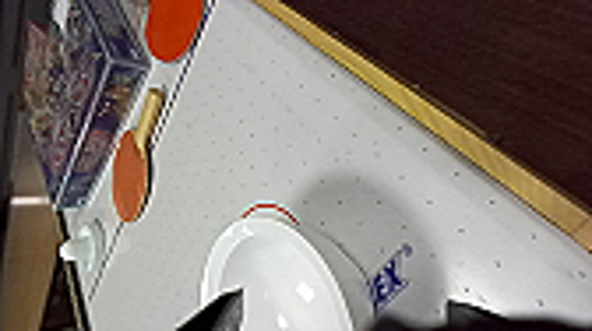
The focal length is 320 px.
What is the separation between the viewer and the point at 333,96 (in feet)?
0.884

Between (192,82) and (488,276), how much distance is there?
0.392 m

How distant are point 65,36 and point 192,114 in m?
0.392

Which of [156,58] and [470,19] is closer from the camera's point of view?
[156,58]

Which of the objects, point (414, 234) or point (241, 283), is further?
point (241, 283)

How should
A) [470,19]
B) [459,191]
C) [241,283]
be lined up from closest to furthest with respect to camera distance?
1. [459,191]
2. [241,283]
3. [470,19]

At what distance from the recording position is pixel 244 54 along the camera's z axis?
0.353m

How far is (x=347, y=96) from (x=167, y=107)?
12.36 inches

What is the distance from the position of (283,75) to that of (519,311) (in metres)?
0.255

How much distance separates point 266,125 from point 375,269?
0.569ft

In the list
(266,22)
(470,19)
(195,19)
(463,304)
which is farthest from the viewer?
(470,19)

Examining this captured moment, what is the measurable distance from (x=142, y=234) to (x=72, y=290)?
1.143 feet

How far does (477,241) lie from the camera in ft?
0.630

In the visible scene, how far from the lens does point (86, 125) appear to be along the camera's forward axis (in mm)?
536

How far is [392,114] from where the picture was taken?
0.760ft

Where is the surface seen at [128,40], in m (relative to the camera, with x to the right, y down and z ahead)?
(-0.278, -0.209, 0.531)

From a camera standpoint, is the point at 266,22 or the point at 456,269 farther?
the point at 266,22

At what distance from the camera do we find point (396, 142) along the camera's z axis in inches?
9.04

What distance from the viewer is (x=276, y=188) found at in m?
0.312

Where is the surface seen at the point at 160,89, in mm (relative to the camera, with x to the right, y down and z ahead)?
(-207, -117, 489)

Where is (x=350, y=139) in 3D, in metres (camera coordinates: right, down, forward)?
(0.044, -0.021, 0.256)

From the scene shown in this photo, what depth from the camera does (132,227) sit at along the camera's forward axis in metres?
0.549

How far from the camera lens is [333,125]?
0.882 ft
